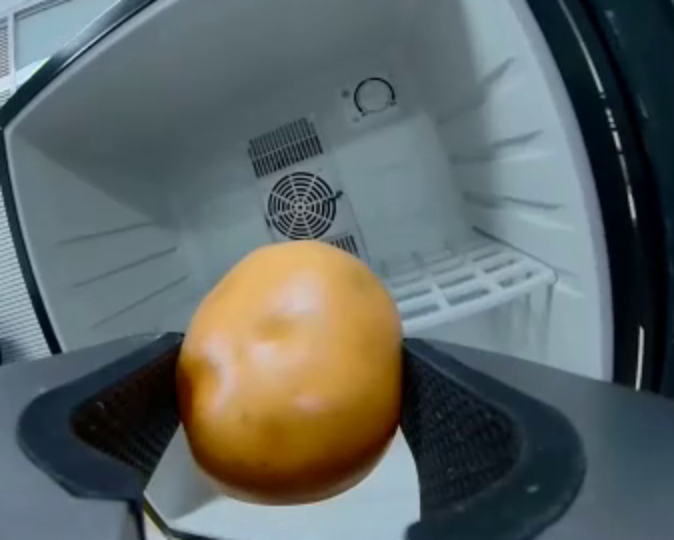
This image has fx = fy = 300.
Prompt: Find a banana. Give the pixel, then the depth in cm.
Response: No banana in this image

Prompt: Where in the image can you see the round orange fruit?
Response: (291,371)

